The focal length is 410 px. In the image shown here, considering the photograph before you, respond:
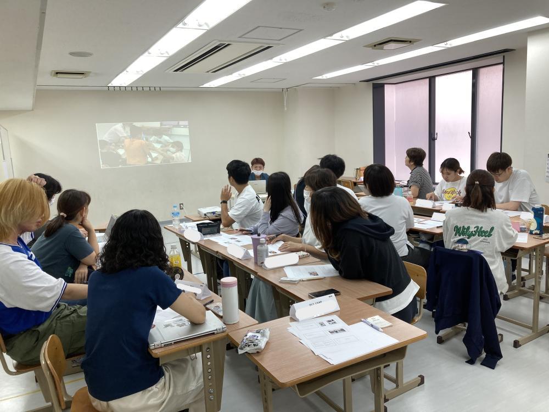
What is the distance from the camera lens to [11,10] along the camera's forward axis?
2229mm

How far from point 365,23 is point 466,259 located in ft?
8.37

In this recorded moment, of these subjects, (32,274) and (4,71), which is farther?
(4,71)

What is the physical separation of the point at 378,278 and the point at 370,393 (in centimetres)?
77

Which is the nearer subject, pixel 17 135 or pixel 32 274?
pixel 32 274

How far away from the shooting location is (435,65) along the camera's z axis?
6.70 meters

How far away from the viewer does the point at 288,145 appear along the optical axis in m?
9.56

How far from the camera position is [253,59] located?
545 cm

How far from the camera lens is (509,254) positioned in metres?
3.33

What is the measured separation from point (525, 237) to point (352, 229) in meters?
1.89

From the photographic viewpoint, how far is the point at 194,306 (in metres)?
1.85

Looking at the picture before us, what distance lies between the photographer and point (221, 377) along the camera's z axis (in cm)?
190

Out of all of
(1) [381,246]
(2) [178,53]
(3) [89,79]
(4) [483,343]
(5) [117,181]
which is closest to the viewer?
(1) [381,246]

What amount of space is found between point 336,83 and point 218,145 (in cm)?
284

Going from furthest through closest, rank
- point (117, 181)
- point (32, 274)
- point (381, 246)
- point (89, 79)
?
point (117, 181) > point (89, 79) > point (381, 246) > point (32, 274)

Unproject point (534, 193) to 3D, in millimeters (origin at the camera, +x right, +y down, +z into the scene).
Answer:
(2729, -135, 4277)

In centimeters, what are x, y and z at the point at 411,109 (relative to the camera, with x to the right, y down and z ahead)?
(278, -197, 827)

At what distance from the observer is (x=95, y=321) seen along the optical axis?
5.51ft

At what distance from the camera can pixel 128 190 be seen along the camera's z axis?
8.23 metres

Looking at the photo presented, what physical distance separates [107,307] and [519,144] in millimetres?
6215

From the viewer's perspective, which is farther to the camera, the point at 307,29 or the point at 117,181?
the point at 117,181

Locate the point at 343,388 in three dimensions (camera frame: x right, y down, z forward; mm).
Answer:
(404, 1067, 2389)

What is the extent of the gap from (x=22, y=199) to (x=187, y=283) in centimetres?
100
